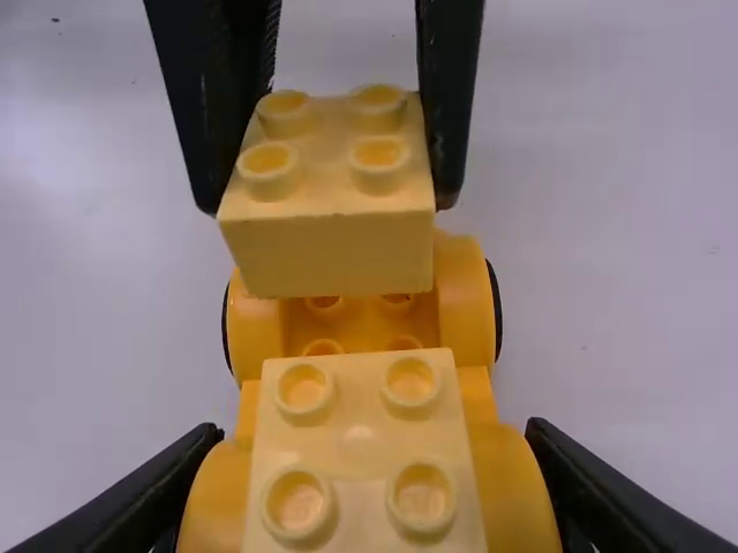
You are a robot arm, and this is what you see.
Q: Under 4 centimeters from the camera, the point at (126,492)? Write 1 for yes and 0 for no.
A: 0
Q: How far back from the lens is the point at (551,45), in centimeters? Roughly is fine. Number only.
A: 23
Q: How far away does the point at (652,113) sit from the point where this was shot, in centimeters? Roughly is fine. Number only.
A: 18
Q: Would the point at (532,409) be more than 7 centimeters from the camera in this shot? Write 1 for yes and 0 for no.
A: 1
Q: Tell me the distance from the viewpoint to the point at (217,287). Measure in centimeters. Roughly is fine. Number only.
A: 14
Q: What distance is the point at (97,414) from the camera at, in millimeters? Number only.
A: 115
